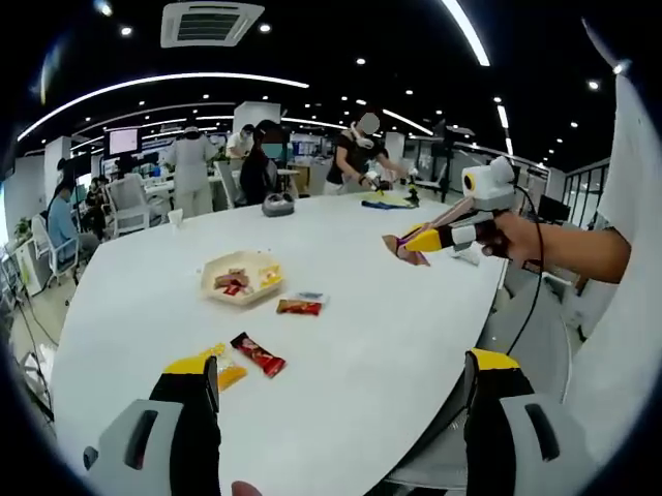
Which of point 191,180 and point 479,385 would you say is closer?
point 479,385

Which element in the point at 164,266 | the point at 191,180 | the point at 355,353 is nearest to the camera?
the point at 355,353

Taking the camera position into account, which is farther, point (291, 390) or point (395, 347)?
point (395, 347)

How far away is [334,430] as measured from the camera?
211 mm

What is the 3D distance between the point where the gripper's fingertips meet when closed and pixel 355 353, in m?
0.24

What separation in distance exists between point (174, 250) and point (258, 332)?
0.50 metres

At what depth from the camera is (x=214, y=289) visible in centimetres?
42.9

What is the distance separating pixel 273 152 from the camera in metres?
1.30

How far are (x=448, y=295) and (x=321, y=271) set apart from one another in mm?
339

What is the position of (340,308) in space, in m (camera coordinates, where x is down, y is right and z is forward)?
(0.112, 0.007, 0.440)

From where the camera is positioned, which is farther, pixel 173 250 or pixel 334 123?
pixel 334 123

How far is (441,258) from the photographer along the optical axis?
69.5 cm

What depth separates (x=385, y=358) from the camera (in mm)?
330

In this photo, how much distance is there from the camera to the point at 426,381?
0.28m

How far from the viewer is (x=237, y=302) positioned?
1.325 ft

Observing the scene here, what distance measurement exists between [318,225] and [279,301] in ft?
1.65

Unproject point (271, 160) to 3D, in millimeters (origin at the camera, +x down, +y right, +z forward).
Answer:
(-668, -473, 1429)

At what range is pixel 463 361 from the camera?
314 millimetres

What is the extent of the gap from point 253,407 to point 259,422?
2.4cm

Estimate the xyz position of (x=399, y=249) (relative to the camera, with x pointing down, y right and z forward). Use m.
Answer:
(-0.005, 0.086, 0.293)

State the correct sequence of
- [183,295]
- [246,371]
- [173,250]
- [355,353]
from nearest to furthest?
[246,371], [355,353], [183,295], [173,250]

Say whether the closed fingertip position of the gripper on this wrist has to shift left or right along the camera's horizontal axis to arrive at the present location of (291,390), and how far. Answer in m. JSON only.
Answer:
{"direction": "left", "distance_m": 0.063}

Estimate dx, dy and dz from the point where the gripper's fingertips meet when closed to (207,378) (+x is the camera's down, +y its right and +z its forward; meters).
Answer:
(0.005, -0.055, -0.052)

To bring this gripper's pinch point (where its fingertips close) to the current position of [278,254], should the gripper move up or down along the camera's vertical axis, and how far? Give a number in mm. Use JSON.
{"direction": "up", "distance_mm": 47}

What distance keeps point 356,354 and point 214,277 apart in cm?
37.6

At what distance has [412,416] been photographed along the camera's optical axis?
228 mm

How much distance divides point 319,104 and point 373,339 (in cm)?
603.9
